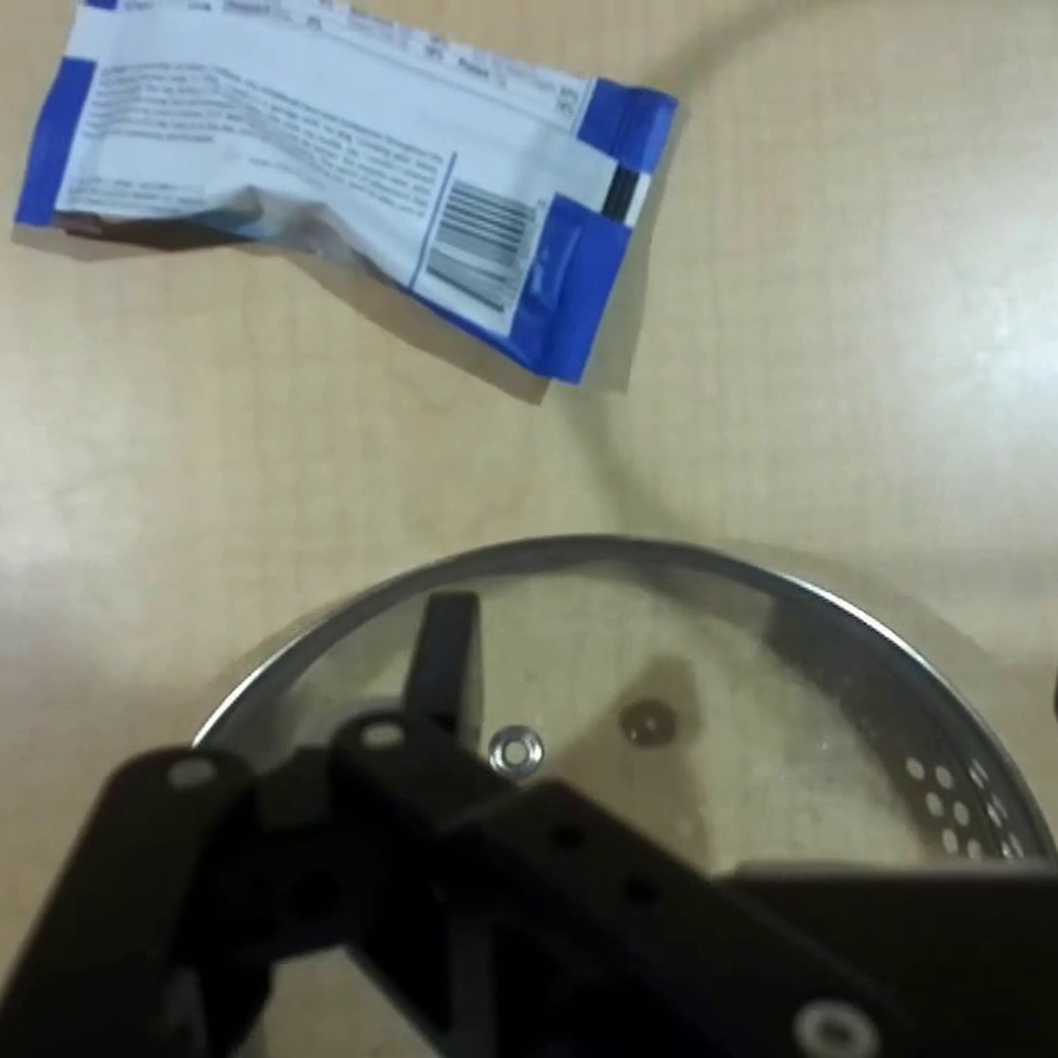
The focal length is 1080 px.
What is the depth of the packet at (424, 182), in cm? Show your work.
Physical size ≈ 13.7 cm
Edge pixels: (57, 75), (628, 242)
Apparent size = √((628 - 57)² + (242 - 75)²) = 595 px
Distance = focal length · physical size / apparent size = 1080 · 13.7 / 595 = 24.9 cm
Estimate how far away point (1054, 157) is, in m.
0.257
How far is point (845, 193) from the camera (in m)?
0.257
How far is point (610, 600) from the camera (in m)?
0.256
